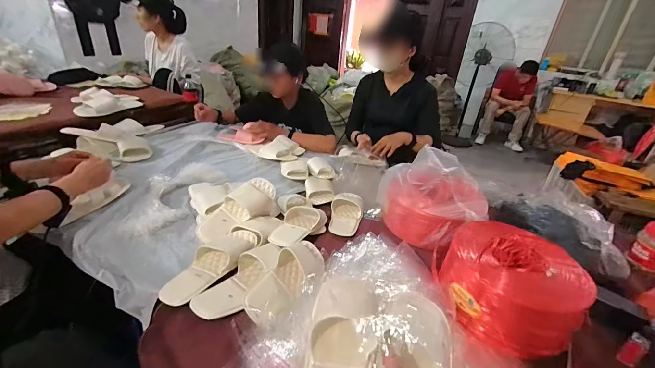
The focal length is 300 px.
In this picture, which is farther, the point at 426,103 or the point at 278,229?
the point at 426,103

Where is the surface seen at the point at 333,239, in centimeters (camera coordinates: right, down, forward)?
(1.6, 16.0, 85.2)

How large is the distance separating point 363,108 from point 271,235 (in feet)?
3.281

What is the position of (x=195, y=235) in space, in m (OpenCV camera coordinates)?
(-0.355, 0.138, 0.805)

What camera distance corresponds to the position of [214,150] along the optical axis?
130.8 cm

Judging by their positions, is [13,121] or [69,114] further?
[69,114]

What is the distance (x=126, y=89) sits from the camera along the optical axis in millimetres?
1737

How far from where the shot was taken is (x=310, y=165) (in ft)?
4.097

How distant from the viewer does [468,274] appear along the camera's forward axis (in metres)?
0.610

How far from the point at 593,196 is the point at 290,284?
8.435 ft

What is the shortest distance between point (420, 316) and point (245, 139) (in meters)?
1.141

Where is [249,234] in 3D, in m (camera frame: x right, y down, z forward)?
(-0.203, 0.131, 0.779)

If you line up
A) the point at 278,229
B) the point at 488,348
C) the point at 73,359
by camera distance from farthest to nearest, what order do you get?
the point at 73,359 → the point at 278,229 → the point at 488,348

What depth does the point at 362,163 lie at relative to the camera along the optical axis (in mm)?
1303

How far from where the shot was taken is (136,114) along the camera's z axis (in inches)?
57.03

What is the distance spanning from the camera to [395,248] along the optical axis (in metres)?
0.703

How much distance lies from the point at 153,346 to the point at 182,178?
1.884 ft

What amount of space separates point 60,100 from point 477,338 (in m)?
1.836

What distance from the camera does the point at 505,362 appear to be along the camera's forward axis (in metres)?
0.533

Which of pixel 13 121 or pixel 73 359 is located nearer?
pixel 73 359

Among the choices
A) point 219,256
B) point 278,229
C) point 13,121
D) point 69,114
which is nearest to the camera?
point 219,256

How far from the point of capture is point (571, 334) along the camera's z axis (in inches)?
22.50

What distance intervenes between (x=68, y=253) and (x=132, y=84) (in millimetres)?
1344
